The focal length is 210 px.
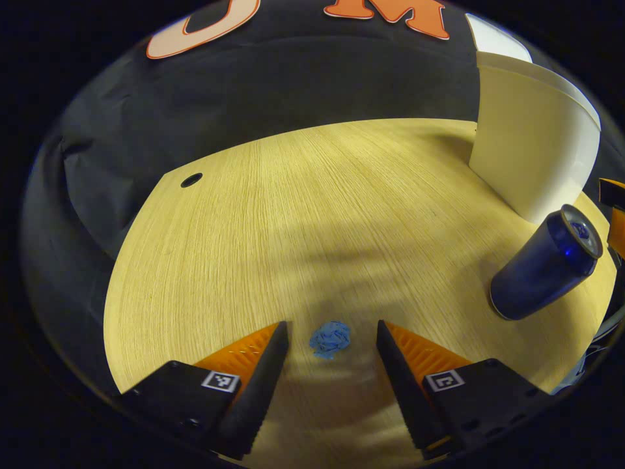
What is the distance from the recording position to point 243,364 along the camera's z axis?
8.2 cm

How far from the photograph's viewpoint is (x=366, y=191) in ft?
0.83

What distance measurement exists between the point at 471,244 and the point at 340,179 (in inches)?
7.67

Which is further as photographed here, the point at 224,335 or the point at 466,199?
the point at 466,199

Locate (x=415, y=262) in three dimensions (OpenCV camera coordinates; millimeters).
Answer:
(97, 31, 177)

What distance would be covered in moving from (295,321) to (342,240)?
101mm

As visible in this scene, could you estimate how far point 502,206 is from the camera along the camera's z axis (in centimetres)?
20.2

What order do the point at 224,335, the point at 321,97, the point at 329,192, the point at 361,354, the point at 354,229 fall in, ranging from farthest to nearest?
the point at 321,97 → the point at 329,192 → the point at 354,229 → the point at 224,335 → the point at 361,354

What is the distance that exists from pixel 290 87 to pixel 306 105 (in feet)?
0.20

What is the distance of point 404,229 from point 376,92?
15.40 inches

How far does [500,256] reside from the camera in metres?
0.16

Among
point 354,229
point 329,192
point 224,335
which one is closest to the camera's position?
point 224,335

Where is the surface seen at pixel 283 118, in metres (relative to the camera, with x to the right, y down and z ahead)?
(-0.067, -0.280, 0.373)

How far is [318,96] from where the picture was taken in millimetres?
343

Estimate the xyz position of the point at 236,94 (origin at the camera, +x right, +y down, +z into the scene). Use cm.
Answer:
(-15.8, -30.9, 29.3)

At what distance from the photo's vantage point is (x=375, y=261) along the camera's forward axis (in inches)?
7.29

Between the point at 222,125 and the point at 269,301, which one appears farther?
the point at 222,125

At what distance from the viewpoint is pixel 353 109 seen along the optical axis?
1.263 ft

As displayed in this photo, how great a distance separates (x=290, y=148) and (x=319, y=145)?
2.31 inches

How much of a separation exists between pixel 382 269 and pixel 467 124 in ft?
2.06

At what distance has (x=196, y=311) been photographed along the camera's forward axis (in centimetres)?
17.8

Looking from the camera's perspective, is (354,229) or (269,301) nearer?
(269,301)

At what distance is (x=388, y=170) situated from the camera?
0.28 meters
